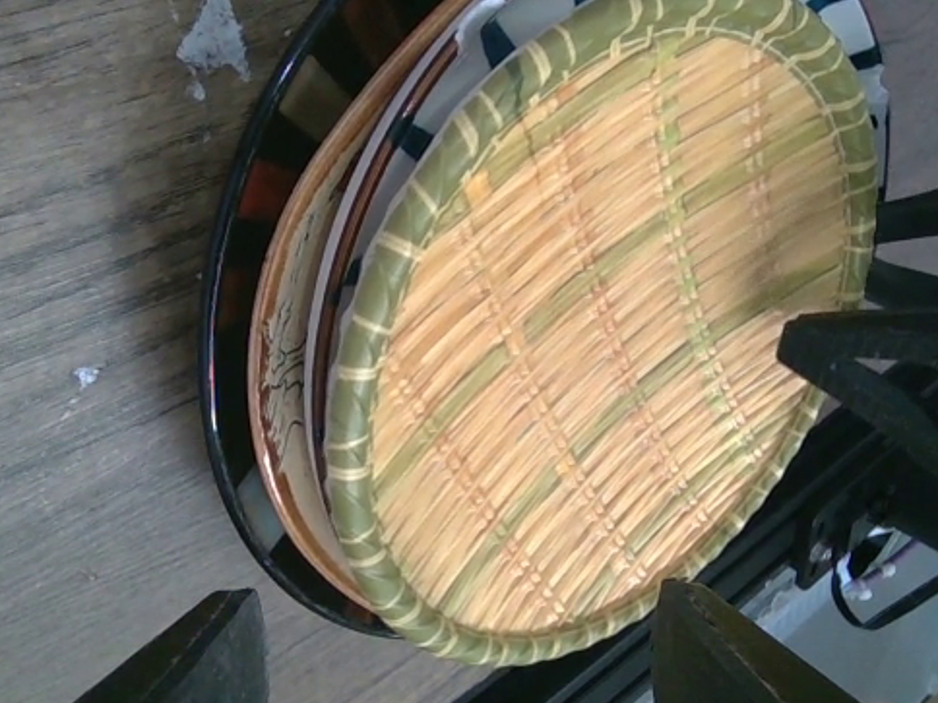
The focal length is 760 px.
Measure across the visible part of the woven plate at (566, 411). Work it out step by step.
Actual size ≈ 16.5 cm
Edge pixels: (405, 634), (795, 0)
Size in the image = √((795 - 405)² + (634 - 0)²) = 744 px
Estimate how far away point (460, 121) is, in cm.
13.2
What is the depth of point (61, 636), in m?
0.188
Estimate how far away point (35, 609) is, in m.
0.181
